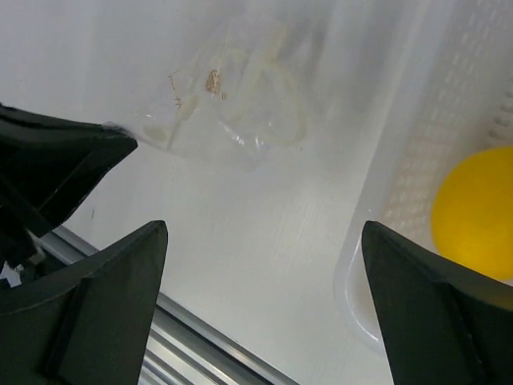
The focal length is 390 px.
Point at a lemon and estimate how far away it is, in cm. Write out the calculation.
Location: (493, 210)
Edge pixels: (477, 153), (511, 277)
Size in the image = √((511 − 477)² + (277 − 153)²) = 129 px
Actual size ≈ 7.6 cm
Depth = focal length × actual size / size in the image = 390 × 7.6 / 129 = 23.0 cm
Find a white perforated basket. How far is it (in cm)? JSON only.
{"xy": [489, 78], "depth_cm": 26.4}
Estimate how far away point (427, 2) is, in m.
0.279
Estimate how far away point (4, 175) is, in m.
0.204
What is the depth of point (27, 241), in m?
0.217
